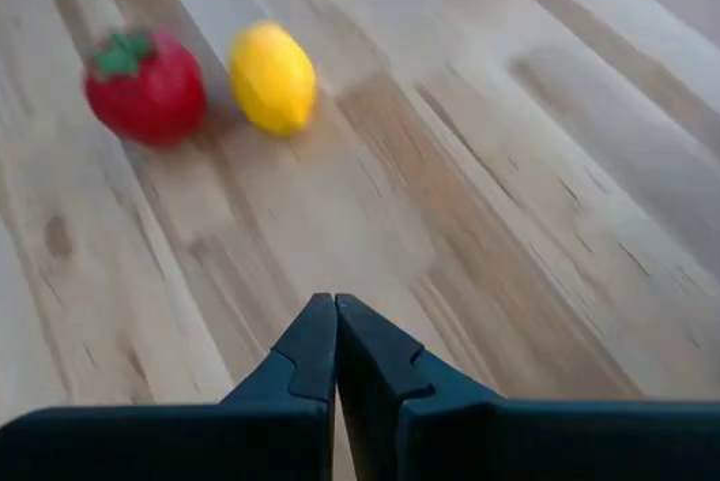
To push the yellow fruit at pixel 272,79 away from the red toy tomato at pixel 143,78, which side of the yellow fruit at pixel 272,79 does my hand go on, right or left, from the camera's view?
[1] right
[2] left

[2] left

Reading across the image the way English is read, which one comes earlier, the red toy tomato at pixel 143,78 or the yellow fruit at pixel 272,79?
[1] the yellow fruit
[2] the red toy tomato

[2] the red toy tomato

